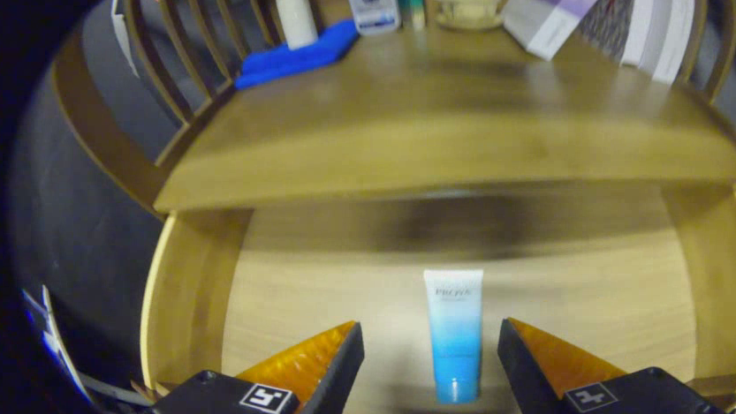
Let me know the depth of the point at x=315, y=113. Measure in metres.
0.197

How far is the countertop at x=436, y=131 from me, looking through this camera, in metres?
0.151

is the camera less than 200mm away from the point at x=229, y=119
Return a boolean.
false

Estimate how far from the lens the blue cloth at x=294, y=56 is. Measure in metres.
0.266

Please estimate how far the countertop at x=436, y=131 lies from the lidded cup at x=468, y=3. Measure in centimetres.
25.0

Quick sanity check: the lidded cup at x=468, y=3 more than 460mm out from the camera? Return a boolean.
false

